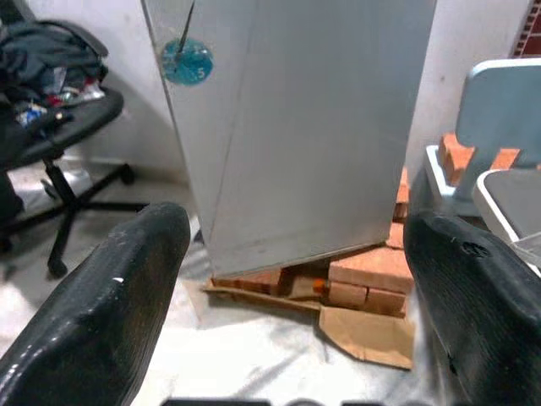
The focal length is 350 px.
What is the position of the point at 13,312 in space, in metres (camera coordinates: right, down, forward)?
(-0.768, 0.329, 1.020)

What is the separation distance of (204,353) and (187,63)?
27.84 inches

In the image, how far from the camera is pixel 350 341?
0.86m

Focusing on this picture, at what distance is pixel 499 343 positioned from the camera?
0.203ft

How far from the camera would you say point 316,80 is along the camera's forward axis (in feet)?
1.92

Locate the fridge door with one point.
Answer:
(295, 126)

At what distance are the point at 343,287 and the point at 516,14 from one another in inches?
31.98

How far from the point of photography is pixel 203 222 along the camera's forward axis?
0.74 meters

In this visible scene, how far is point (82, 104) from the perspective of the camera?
3.398 ft

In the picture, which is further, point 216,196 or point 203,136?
point 216,196

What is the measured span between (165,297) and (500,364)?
0.235ft

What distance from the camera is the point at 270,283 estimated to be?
0.97m

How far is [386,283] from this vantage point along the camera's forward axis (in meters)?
0.84

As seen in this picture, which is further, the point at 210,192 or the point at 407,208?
the point at 407,208

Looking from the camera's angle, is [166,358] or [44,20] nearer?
[166,358]

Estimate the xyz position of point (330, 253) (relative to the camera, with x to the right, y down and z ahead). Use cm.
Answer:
(14.8, 13.0, 87.2)

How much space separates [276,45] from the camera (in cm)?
53.4

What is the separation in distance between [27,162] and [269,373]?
822mm
